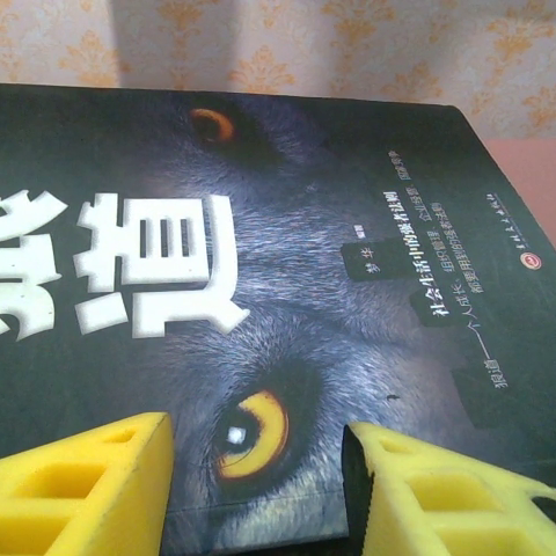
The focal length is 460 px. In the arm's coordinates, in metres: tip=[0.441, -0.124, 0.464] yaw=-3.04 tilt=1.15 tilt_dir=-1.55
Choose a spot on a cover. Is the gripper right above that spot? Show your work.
Cover: at (273, 271)
Spot straight below the gripper: (254, 454)
Error right in the image ≈ 0.005 m
Error up in the image ≈ 0.047 m
Image right, in the arm's axes = (cos(yaw), sin(yaw)) = (cos(-3.04), sin(-3.04)) = (-0.995, -0.101)
Image up, in the arm's axes = (-sin(yaw), cos(yaw)) = (0.101, -0.995)
Move = error right × image right + error up × image up = 0.005 × (-0.995, -0.101) + 0.047 × (0.101, -0.995) = (0.000, -0.047) m
New position = tip + move = (0.441, -0.124) + (0.000, -0.047) = (0.441, -0.171) m
Length of the move = √(0.000² + (-0.047)²) = 0.047 m
Lined up (within 0.02 m)? 0.047 ≥ 0.02, so no
